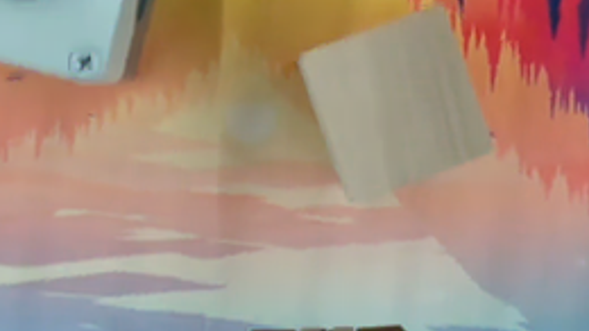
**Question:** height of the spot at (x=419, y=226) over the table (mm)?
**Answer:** 0 mm

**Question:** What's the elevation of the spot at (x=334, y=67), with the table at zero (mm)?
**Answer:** 53 mm

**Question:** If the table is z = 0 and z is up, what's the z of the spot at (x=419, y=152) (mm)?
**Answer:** 55 mm

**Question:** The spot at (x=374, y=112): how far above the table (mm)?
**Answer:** 54 mm

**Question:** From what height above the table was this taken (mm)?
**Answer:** 440 mm

